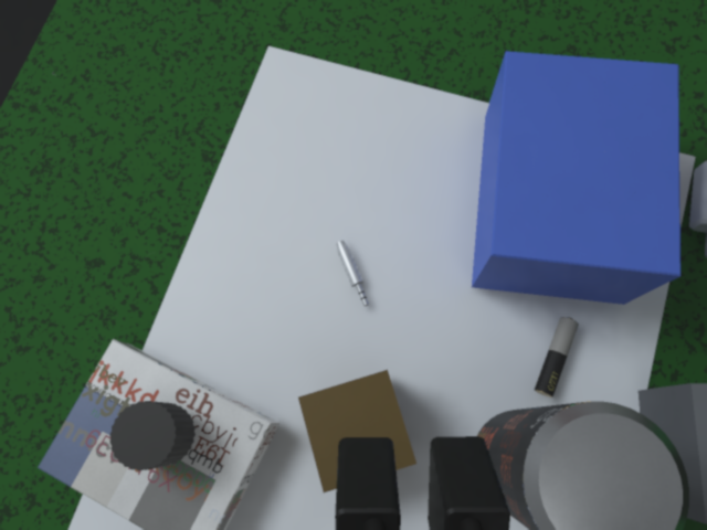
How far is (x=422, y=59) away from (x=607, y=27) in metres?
0.122

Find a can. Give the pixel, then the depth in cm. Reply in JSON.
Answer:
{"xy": [588, 468], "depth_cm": 19.2}

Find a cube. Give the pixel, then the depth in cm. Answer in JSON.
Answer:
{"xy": [354, 417], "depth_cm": 28.5}

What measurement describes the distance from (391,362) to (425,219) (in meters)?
0.089

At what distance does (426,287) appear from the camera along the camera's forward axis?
1.138 feet

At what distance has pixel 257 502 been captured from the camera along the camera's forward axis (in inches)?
12.65

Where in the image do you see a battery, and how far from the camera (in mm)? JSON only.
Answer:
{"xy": [556, 357], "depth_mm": 322}

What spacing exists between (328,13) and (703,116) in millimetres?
248

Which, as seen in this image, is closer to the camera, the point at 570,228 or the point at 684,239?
the point at 570,228

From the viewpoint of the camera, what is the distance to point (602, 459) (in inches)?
7.56

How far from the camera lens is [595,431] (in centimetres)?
19.4

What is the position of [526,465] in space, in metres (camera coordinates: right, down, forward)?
(0.057, 0.066, 0.196)

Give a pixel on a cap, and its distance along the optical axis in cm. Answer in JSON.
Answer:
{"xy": [151, 435], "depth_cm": 28.1}

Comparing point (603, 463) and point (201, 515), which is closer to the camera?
point (603, 463)

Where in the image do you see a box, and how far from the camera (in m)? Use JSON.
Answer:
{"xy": [173, 487], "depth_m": 0.303}

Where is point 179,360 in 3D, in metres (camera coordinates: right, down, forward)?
(-0.101, 0.056, 0.344)

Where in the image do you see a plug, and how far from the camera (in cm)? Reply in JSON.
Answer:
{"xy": [351, 269], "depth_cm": 34.4}

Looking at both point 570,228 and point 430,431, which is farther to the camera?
point 430,431

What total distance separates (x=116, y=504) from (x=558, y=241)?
25.6cm

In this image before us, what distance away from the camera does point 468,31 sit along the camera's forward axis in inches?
15.40

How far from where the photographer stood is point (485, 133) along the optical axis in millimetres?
360

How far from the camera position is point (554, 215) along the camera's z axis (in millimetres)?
282

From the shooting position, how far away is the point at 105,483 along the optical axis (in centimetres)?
30.5
